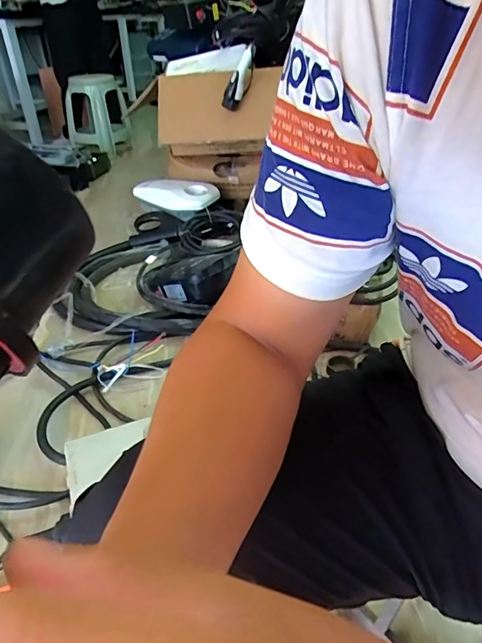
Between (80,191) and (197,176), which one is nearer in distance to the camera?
(197,176)

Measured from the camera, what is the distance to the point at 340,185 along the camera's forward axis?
24.8 cm

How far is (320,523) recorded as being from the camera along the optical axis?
1.146ft

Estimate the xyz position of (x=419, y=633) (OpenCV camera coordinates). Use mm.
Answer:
(264, 461, 684)

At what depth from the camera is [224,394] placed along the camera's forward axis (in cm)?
28.6

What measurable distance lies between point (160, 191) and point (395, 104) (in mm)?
1812

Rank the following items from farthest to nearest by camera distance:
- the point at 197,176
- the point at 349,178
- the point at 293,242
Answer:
the point at 197,176 > the point at 293,242 > the point at 349,178

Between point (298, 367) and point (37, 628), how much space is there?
0.865ft

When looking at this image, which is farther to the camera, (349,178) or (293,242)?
(293,242)

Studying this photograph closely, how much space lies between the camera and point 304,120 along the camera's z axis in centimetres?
24.5

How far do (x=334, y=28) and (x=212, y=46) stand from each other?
74.44 inches

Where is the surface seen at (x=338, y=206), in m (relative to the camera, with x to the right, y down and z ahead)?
(0.054, -0.063, 0.255)

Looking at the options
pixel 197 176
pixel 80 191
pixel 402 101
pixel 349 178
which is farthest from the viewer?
pixel 80 191

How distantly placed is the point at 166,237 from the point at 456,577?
5.369ft

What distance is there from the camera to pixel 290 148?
10.30 inches

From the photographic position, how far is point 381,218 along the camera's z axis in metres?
0.258

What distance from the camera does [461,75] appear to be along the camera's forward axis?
0.206 metres

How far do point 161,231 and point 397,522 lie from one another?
1657 mm

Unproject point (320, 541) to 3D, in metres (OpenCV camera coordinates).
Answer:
(0.059, 0.164, 0.344)

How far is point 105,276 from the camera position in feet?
5.662

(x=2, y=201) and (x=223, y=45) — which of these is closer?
(x=2, y=201)

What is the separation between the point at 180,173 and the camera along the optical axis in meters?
1.989

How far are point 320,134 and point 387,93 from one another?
1.50 inches
